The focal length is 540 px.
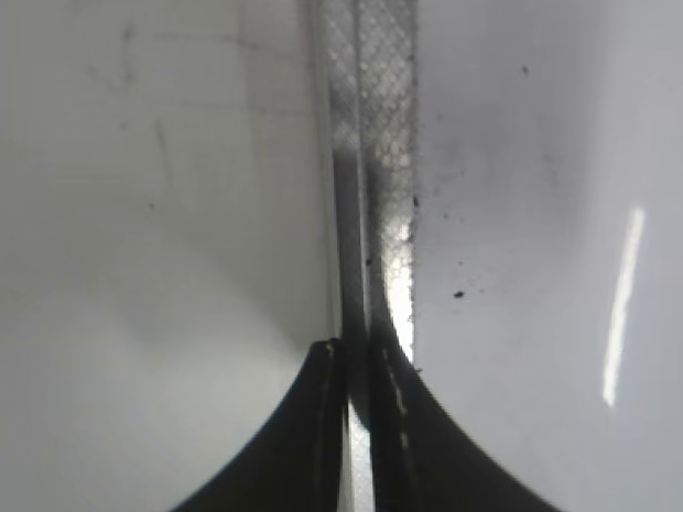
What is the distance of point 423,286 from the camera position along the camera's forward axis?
11.8 centimetres

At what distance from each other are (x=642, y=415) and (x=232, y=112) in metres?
0.131

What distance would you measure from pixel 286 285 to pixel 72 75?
0.184ft

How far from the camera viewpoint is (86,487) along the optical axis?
0.134 meters

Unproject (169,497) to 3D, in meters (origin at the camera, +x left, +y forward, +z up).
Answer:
(0.043, 0.139, -0.061)

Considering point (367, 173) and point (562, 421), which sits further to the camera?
point (562, 421)

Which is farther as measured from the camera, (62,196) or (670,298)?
(670,298)

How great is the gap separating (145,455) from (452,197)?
95 mm

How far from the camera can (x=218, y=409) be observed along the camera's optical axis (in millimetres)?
131

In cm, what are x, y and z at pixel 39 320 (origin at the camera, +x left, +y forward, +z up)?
(6.3, 11.5, -1.4)

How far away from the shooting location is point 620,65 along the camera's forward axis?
101 millimetres

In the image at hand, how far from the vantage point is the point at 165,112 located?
3.71 inches

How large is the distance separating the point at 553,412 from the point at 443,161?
0.077m

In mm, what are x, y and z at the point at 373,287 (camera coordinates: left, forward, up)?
(-7, 115, -7)

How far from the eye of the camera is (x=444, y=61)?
0.319 feet

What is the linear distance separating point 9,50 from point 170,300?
55 millimetres

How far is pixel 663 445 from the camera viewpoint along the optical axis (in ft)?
0.508

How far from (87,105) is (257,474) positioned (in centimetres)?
6.9

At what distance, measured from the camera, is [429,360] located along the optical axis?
129 millimetres

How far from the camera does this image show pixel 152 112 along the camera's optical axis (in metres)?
0.094
